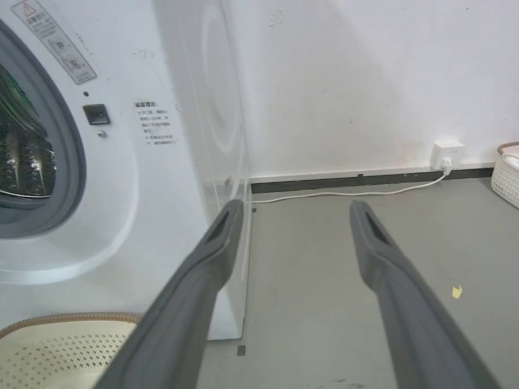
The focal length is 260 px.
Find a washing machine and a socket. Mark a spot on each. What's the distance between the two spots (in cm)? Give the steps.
Washing machine: pixel (97, 152), depth ≈ 30.2 cm
Socket: pixel (448, 149), depth ≈ 88.8 cm
Difference across the image ≈ 76.9 cm
Depth difference = 88.8 − 30.2 = 58.6 cm
Distance = √(difference across the image² + depth difference²) = √(76.9² + 58.6²) = 96.7 cm
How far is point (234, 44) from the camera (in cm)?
71.4
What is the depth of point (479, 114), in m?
0.86
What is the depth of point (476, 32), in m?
0.73
